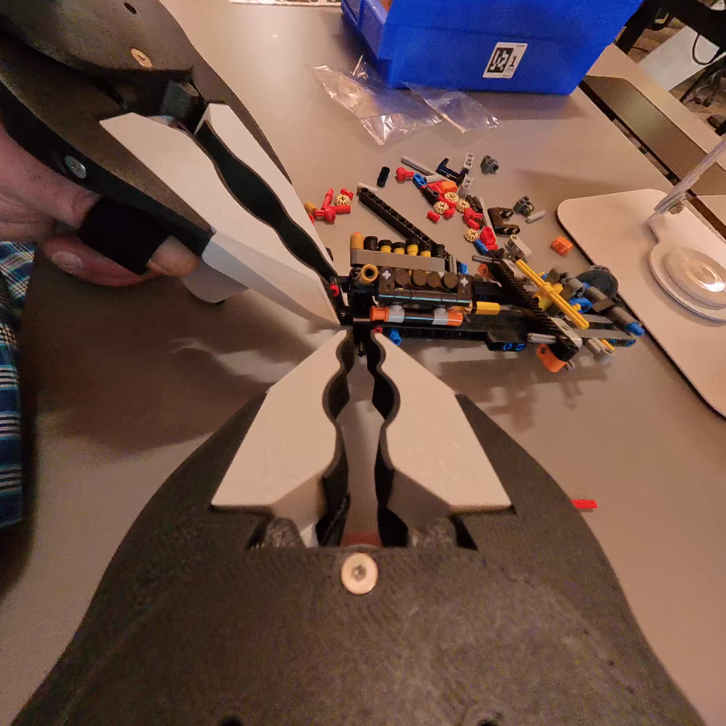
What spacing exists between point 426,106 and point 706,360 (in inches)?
13.62

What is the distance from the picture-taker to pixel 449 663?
0.134 feet

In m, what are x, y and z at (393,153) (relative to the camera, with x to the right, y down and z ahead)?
(0.029, -0.195, 0.284)

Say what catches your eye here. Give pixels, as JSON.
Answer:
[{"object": "red pin", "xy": [584, 504]}]

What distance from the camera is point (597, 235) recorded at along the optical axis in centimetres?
27.3

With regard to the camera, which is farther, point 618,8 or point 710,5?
point 710,5

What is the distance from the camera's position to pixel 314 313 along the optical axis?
0.450 ft

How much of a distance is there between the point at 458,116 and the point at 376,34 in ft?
0.360

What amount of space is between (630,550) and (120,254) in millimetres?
278

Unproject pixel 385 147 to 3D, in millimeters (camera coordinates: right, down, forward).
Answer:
(21, -203, 287)

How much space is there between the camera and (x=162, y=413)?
0.155 m

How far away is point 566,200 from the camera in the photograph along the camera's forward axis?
0.945ft

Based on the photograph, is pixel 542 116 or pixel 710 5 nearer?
pixel 542 116

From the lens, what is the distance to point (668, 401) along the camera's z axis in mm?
209

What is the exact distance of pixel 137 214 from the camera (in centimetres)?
10.6

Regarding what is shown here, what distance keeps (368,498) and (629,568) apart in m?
0.141

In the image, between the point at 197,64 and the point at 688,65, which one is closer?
the point at 197,64

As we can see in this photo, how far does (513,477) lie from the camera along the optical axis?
0.228 feet
